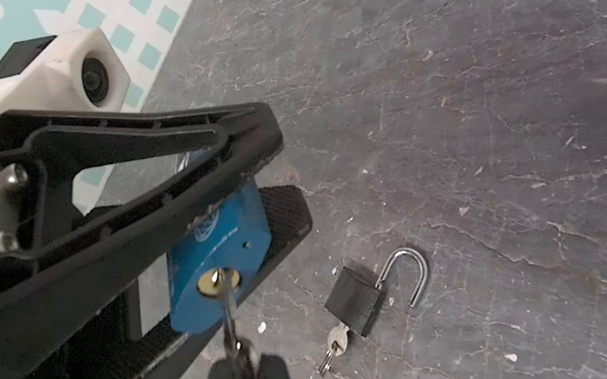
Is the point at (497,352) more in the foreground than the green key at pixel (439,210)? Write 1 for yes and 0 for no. not found
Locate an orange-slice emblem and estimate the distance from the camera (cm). not in frame
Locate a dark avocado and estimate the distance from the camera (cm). not in view
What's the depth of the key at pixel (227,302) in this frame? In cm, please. 13.4 centimeters
